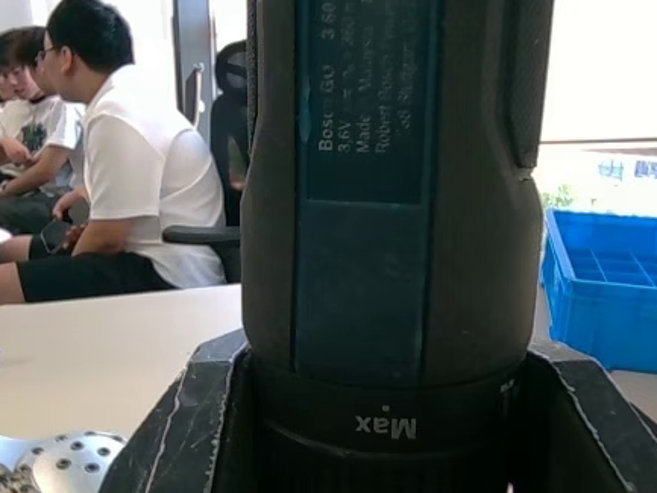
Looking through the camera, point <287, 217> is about 6.8 cm away.
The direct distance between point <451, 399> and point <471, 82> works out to 3.5 cm.
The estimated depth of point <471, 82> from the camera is 6.2 cm.
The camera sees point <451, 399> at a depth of 6.8 cm.
